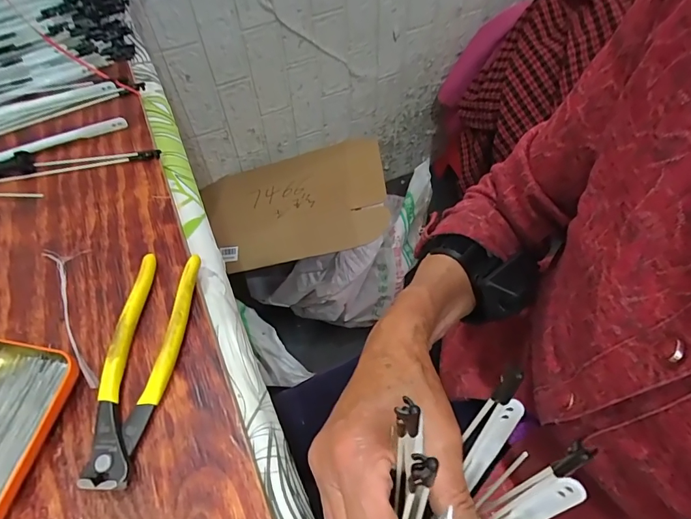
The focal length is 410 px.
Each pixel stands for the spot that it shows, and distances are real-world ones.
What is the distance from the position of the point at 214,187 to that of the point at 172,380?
90.6 cm

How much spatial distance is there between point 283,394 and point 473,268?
1.091ft

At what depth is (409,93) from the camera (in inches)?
49.15

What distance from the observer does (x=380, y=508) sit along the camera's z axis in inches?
7.44

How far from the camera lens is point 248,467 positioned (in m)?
0.26

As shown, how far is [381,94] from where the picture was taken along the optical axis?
1202mm

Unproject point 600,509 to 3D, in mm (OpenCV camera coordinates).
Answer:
(195, 191, 318)

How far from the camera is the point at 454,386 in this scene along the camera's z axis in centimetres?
40.7

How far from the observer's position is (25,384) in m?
0.28

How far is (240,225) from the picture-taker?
0.93 m

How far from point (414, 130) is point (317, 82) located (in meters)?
0.40

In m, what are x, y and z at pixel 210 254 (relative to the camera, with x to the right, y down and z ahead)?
(-0.125, -0.005, 0.386)

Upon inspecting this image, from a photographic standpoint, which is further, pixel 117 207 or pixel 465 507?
pixel 117 207

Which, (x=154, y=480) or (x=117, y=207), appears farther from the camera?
(x=117, y=207)

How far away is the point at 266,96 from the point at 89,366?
2.947 feet

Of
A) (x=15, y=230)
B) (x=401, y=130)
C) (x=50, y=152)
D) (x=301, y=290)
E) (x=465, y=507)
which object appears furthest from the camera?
(x=401, y=130)

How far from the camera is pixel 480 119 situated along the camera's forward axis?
1027mm

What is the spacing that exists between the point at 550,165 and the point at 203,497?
33.3 centimetres

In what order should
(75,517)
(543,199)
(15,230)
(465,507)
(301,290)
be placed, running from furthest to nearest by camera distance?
(301,290), (15,230), (543,199), (75,517), (465,507)

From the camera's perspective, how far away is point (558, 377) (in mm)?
276

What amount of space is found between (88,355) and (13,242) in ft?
0.49

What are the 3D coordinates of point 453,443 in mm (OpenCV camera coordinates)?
(57, 97, 218)
